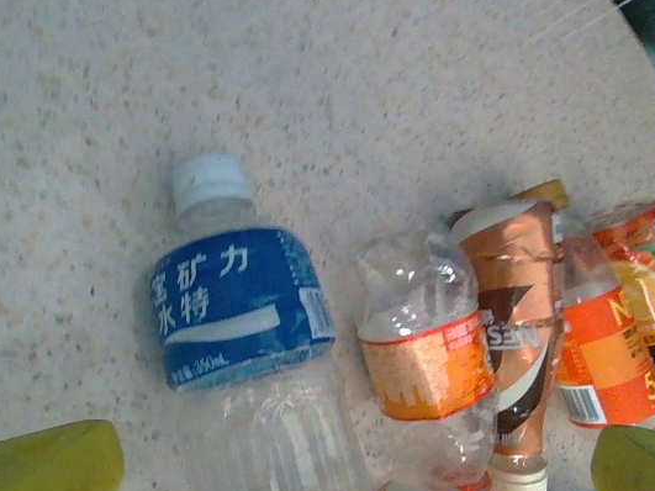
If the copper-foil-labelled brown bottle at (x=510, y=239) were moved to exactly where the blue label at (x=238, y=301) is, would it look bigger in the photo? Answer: yes
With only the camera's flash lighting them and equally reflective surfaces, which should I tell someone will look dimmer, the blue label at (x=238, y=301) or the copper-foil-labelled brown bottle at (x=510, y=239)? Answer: the copper-foil-labelled brown bottle
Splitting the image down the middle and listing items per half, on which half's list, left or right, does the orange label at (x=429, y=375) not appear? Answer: left
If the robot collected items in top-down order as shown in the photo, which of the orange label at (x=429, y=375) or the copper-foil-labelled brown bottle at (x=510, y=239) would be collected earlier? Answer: the copper-foil-labelled brown bottle
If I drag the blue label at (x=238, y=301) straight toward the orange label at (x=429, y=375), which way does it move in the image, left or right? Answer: right
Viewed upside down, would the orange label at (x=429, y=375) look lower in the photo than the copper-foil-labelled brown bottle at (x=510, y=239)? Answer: no
